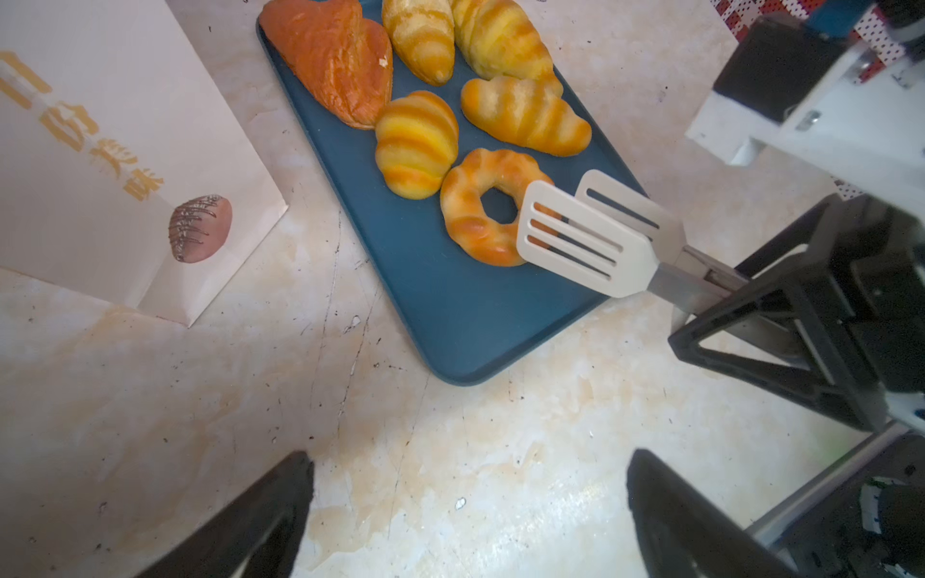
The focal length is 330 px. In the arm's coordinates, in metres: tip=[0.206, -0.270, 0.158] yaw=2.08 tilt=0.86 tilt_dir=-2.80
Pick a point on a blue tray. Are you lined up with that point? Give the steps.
Blue tray: at (477, 311)
Spot straight below the gripper: (425, 445)
Gap right in the picture ≈ 0.037 m
Gap up in the picture ≈ 0.091 m
Picture right, in the arm's axes = (cos(yaw), sin(yaw)) = (cos(2.08), sin(2.08)) = (-0.487, 0.873)
Picture up, in the arm's axes = (-sin(yaw), cos(yaw)) = (-0.873, -0.487)
Move = gap right × picture right + gap up × picture up = 0.037 × (-0.487, 0.873) + 0.091 × (-0.873, -0.487) = (-0.097, -0.012) m
Target = tip + move = (0.206, -0.270) + (-0.097, -0.012) = (0.109, -0.282) m
Distance to move = √((-0.097)² + (-0.012)²) = 0.098 m
Lined up (within 0.02 m)? 0.098 ≥ 0.02, so no
